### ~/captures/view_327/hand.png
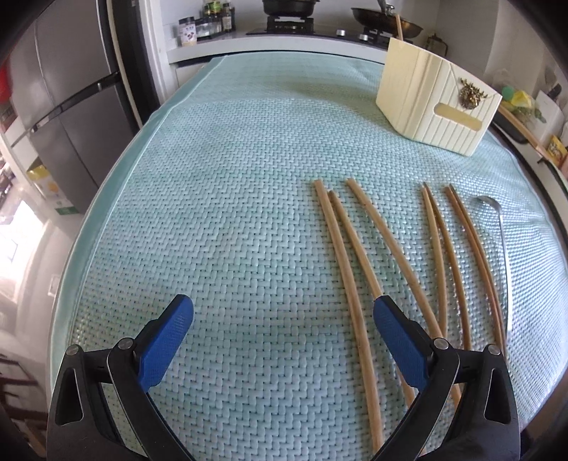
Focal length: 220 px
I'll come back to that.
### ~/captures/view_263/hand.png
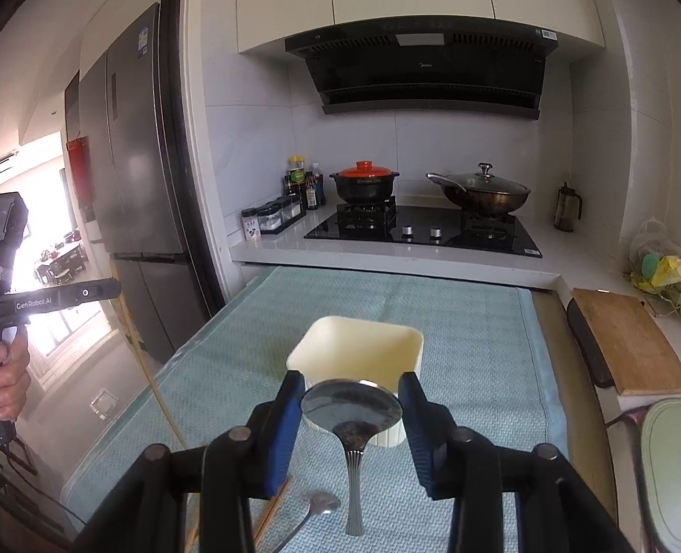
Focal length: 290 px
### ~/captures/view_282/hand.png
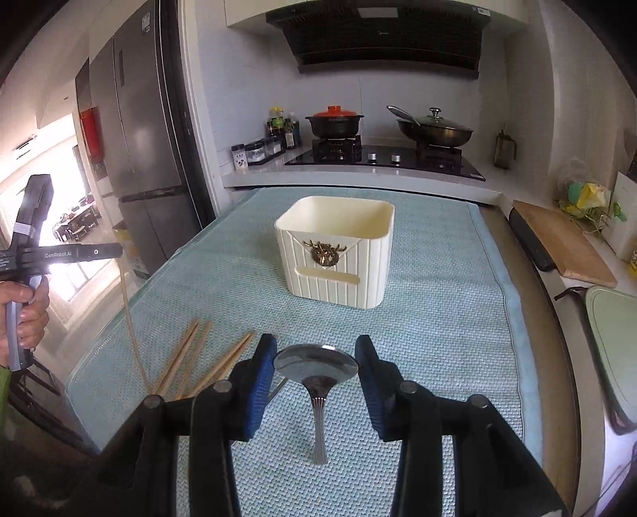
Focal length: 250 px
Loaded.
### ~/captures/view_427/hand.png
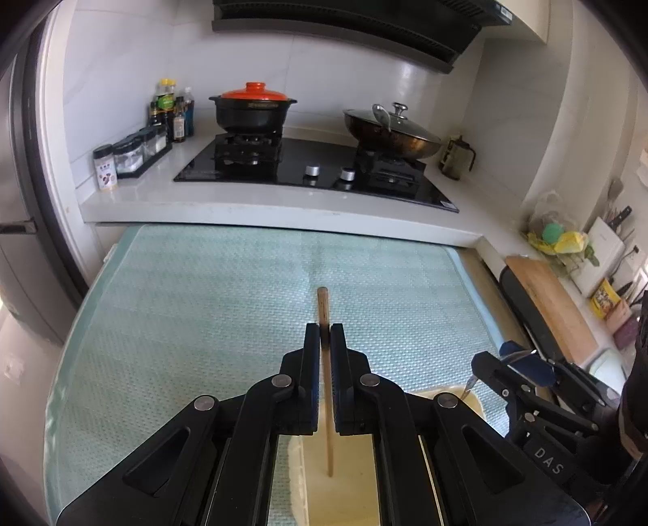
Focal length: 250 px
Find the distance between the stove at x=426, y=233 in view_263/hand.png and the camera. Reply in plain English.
Roughly 0.899 metres from the viewpoint.
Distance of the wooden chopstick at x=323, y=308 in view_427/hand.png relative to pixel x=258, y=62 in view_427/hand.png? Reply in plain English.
I get 0.967 metres.
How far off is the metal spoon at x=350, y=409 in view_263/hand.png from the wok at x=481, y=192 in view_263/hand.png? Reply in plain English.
0.842 metres
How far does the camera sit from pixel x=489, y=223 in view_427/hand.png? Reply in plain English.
It's about 0.631 metres away.
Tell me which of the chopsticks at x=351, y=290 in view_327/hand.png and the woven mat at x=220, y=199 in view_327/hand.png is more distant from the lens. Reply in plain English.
The woven mat is deeper.
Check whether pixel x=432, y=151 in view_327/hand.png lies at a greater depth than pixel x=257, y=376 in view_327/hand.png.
Yes
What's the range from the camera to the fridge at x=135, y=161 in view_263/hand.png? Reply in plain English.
That's 0.890 metres.
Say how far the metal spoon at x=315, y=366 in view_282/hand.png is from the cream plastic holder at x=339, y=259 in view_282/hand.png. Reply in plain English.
My estimate is 0.222 metres.
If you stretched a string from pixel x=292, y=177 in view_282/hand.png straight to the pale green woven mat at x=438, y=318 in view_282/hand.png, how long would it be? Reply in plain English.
Close to 0.681 metres.
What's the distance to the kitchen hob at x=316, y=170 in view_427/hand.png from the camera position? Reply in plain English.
Around 0.568 metres.
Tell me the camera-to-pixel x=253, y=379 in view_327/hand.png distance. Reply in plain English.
Looks like 0.101 metres.
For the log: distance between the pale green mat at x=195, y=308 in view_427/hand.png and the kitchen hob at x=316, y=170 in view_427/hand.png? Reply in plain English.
I'd say 0.413 metres.
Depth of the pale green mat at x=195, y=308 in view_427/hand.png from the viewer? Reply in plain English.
It's about 0.338 metres away.
